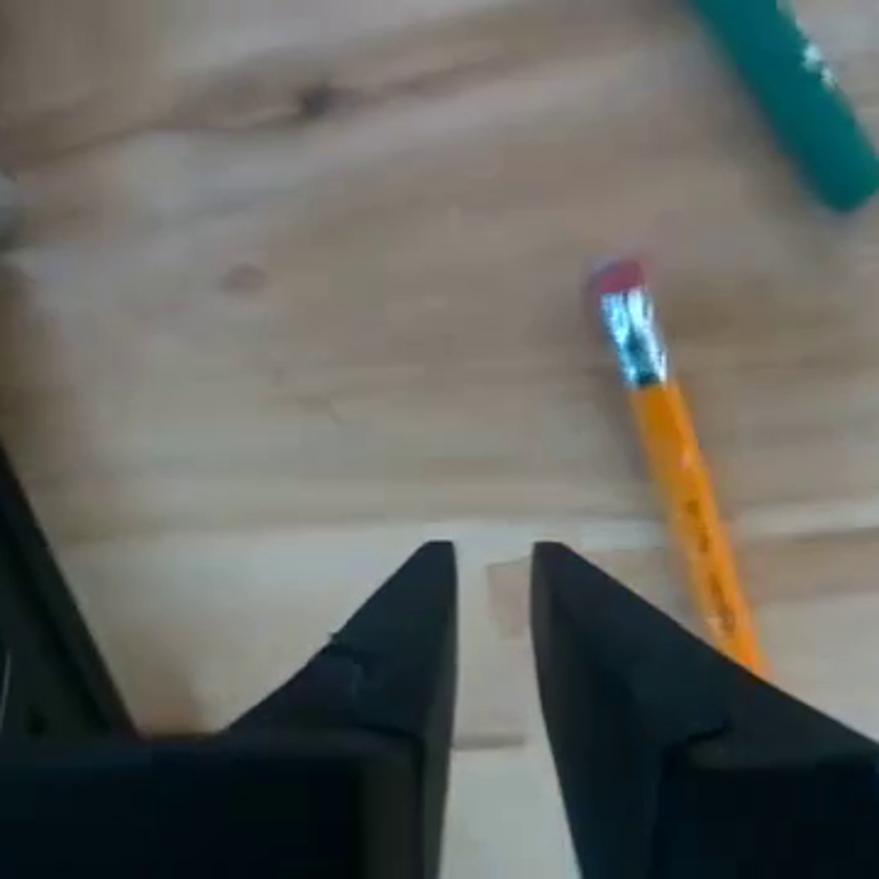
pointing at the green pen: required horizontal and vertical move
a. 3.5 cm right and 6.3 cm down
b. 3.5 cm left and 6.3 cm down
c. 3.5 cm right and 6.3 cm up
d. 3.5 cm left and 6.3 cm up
c
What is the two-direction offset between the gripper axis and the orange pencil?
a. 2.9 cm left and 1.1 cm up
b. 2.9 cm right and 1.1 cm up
b
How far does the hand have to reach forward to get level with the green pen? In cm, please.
1.1 cm
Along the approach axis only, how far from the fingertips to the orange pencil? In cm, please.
1.7 cm
